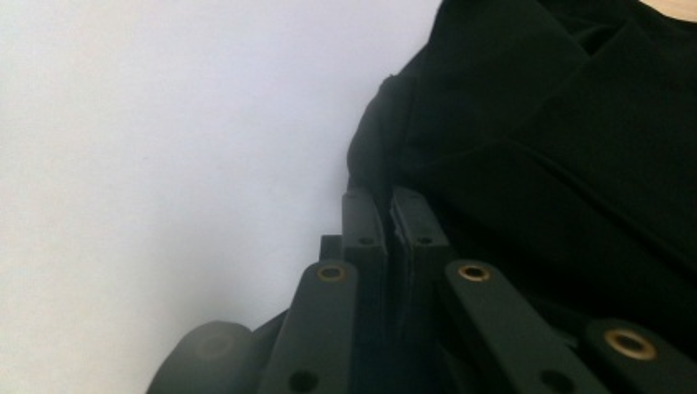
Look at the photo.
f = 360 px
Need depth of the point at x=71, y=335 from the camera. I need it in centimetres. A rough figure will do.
10
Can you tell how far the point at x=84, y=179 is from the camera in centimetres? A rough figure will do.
13
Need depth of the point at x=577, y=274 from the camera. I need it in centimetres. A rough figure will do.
9
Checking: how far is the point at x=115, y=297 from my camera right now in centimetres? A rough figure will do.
11
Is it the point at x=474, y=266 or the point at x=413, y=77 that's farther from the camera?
point at x=413, y=77
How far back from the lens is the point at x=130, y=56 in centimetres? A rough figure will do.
17
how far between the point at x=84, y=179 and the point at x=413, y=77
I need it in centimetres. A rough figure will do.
13
